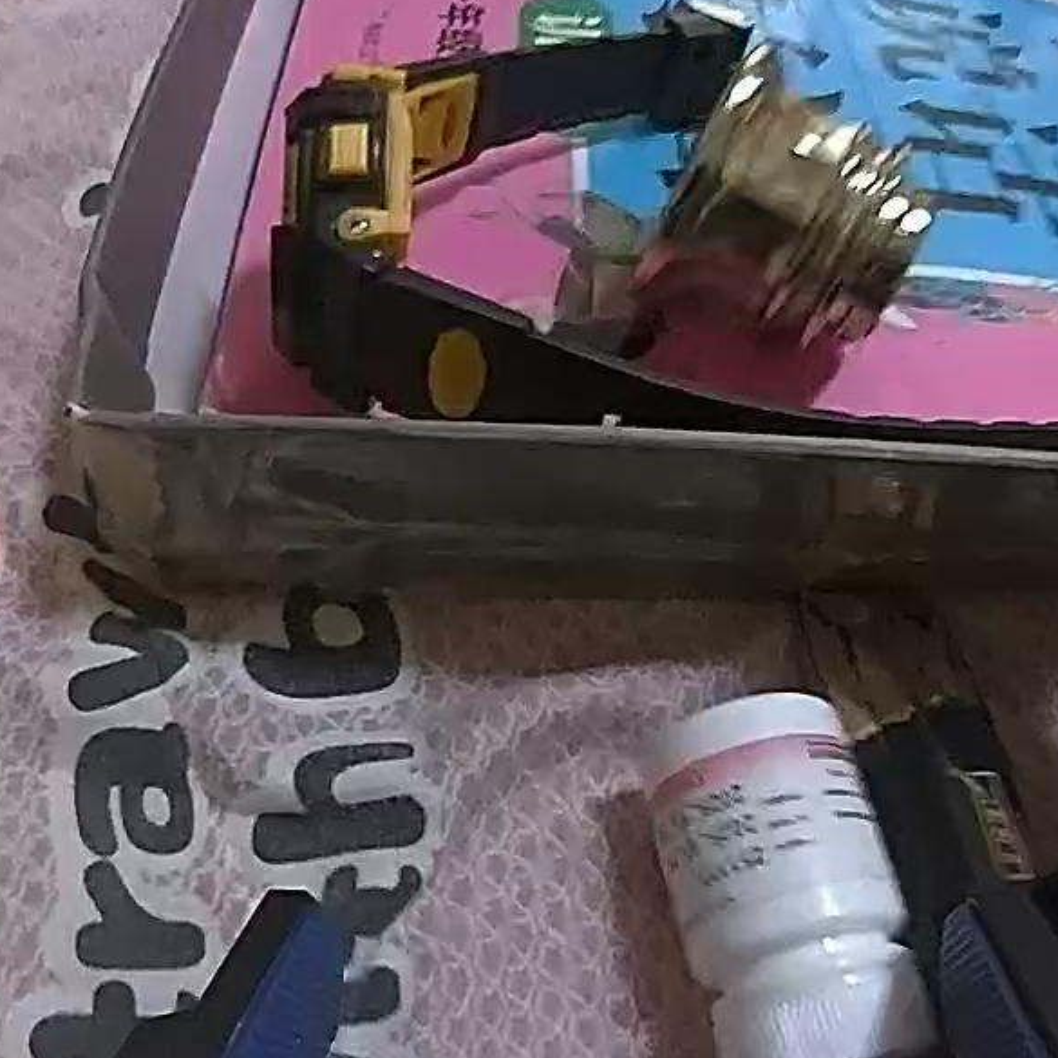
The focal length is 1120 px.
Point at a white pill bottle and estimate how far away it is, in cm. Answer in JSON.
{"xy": [789, 890], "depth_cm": 12.3}
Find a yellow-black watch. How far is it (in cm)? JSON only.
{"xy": [382, 194], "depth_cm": 12.6}
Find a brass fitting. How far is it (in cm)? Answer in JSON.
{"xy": [794, 214], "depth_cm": 14.0}
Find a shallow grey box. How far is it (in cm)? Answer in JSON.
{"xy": [670, 507], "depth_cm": 13.6}
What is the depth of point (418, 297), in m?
0.13
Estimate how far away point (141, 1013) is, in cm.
11.9
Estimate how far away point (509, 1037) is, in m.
0.13
